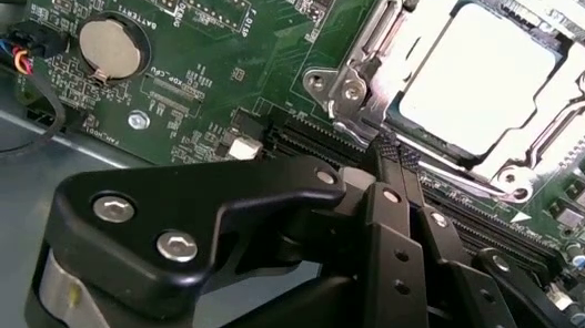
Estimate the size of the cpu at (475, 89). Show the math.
Actual size ≈ 4.4 cm
Edge pixels: (442, 140), (518, 26)
Size in the image = √((518 - 442)² + (140 - 26)²) = 137 px
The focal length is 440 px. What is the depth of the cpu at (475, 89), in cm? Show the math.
Depth = focal length · actual size / size in the image = 440 · 4.4 / 137 = 14.1 cm
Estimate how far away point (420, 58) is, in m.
0.145
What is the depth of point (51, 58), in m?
0.154
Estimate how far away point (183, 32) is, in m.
0.149
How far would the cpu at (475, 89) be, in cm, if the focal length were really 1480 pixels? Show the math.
Depth = focal length · actual size / size in the image = 1480 · 4.4 / 137 = 47.5 cm
